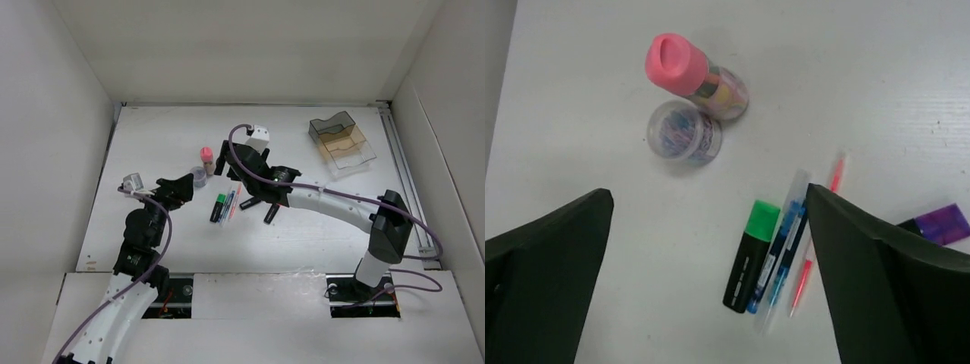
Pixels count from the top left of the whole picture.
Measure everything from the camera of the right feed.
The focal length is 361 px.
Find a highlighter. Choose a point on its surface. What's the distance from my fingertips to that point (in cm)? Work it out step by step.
Where the fingertips would meet: at (709, 195), depth ≈ 14.9 cm
Highlighter: at (752, 254), depth ≈ 32.9 cm
Forward = object depth - fingertip depth = 32.9 - 14.9 = 18.0 cm
Right of the fingertips ≈ 3.3 cm
Down from the fingertips ≈ 7.9 cm
Total distance = sqrt(forward^2 + right^2 + down^2) = sqrt(18.0^2 + 3.3^2 + 7.9^2) = 19.9 cm
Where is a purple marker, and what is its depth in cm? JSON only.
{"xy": [938, 224], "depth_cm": 27.0}
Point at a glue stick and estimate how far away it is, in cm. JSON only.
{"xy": [697, 80], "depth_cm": 28.2}
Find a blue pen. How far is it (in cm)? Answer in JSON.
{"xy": [784, 250], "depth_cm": 32.7}
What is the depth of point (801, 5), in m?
0.36
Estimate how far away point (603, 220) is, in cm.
14.0
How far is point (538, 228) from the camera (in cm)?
9.9
